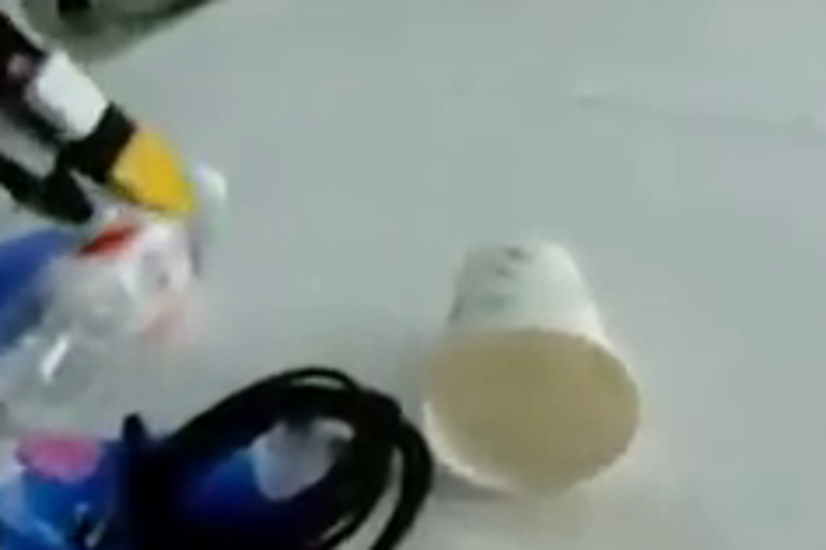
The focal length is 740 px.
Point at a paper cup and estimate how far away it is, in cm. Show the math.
Position in the image: (530, 394)
Opposite edges: (432, 367), (624, 367)
Size in the image = 624 - 432 = 192 px
Actual size ≈ 5.9 cm
Depth = focal length * actual size / size in the image = 740 * 5.9 / 192 = 22.7 cm
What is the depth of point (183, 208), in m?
0.303
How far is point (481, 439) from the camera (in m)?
0.242
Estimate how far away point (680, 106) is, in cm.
47.6
